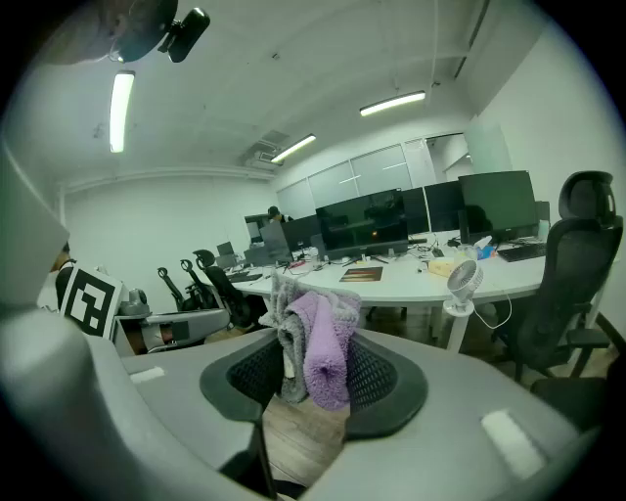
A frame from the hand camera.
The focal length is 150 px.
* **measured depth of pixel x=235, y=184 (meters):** 3.47
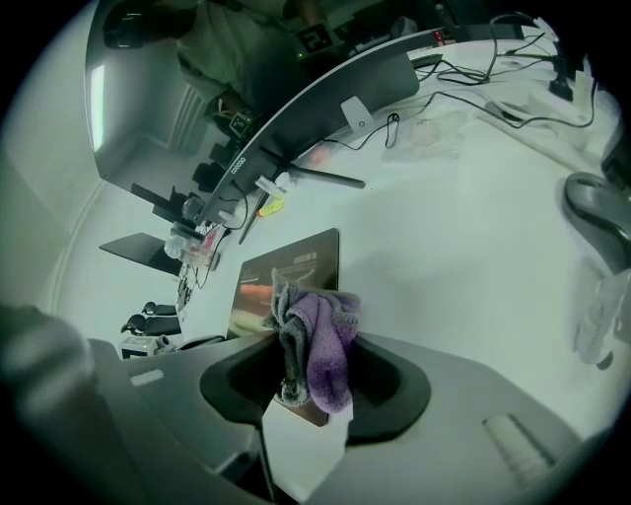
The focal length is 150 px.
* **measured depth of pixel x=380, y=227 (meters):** 0.13
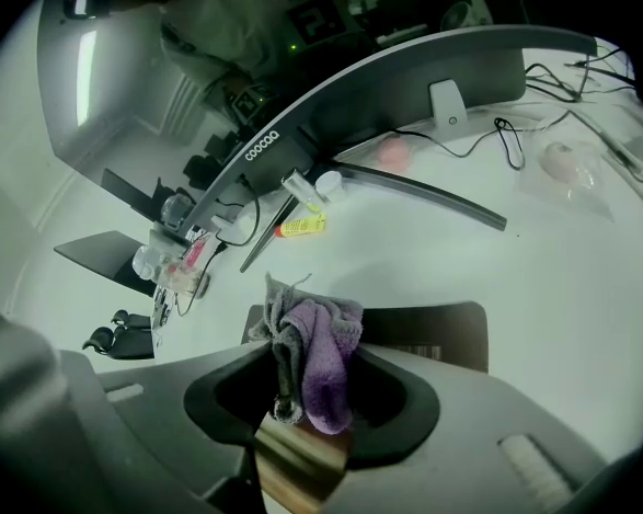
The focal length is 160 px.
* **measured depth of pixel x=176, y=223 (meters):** 0.32
